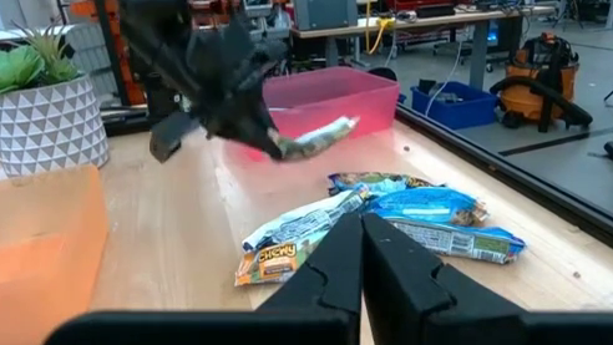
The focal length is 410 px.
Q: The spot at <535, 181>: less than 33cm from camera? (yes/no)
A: No.
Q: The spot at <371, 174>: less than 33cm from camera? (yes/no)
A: No.
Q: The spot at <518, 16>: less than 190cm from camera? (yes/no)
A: No.
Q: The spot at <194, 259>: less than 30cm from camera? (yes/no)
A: No.
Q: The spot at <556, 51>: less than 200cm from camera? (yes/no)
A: No.
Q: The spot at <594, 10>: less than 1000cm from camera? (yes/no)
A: Yes.
